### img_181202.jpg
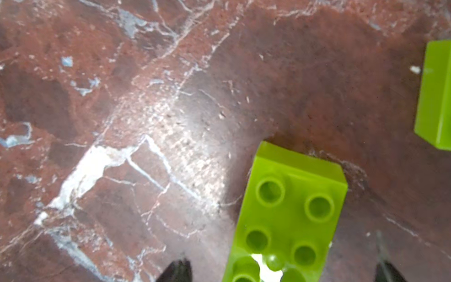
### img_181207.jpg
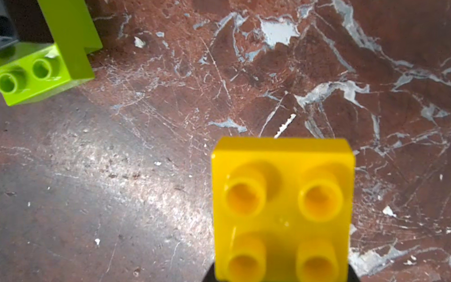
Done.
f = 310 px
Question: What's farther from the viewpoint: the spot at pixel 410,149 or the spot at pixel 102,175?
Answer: The spot at pixel 102,175.

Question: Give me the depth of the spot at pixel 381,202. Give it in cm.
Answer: 17.8 cm.

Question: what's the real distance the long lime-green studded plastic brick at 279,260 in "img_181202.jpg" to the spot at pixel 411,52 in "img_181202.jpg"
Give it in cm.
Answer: 8.2 cm.

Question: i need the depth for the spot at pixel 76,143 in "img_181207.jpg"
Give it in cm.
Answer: 19.9 cm.

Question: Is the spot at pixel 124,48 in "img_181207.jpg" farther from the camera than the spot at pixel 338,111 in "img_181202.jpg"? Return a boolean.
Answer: True

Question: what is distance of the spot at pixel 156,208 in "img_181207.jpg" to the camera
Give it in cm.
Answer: 20.0 cm.

